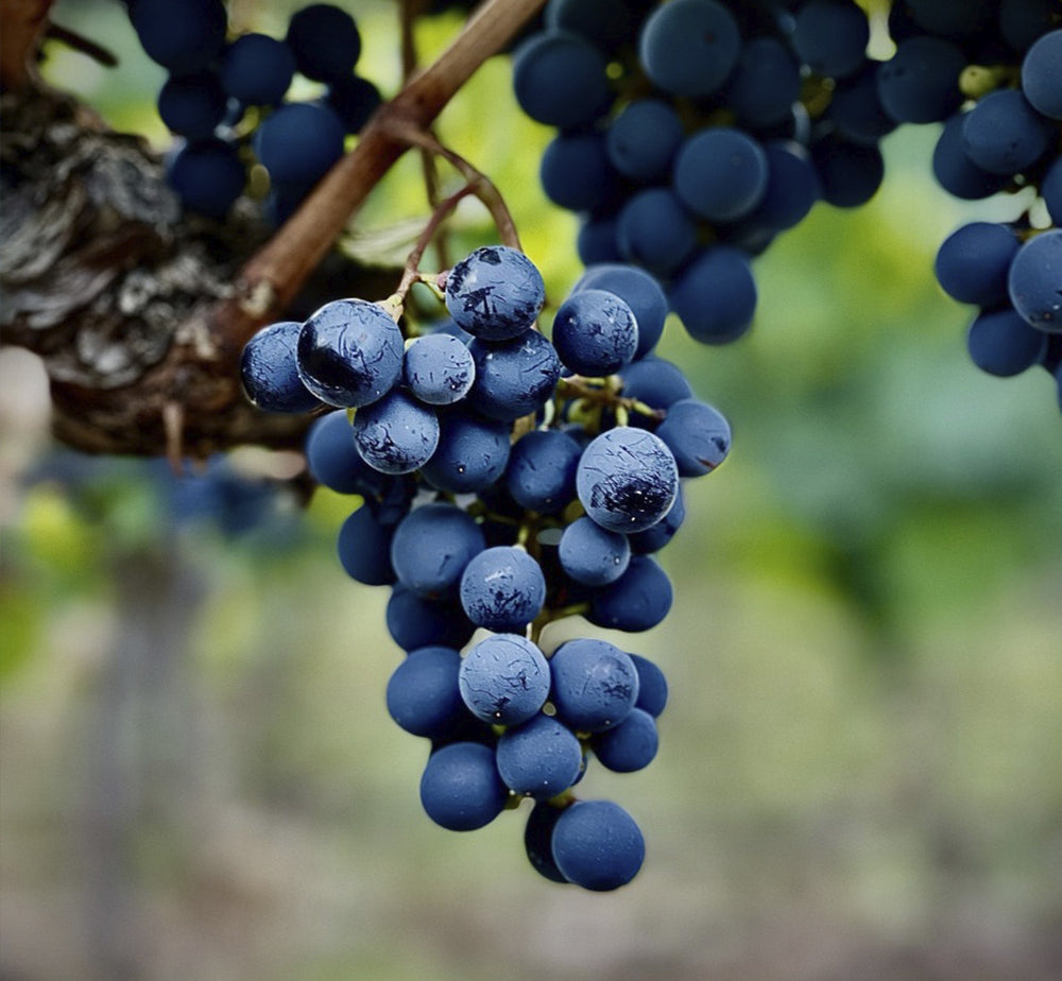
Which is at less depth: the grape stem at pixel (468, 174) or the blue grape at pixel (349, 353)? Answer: The blue grape.
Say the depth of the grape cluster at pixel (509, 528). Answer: 28.0cm.
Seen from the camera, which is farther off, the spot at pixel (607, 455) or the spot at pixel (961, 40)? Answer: The spot at pixel (961, 40).
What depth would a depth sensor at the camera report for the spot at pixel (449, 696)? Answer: 27.2cm.
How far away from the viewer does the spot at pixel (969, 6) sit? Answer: 29.4cm.
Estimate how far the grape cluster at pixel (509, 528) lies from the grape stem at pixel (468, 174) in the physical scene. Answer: 5.3cm.
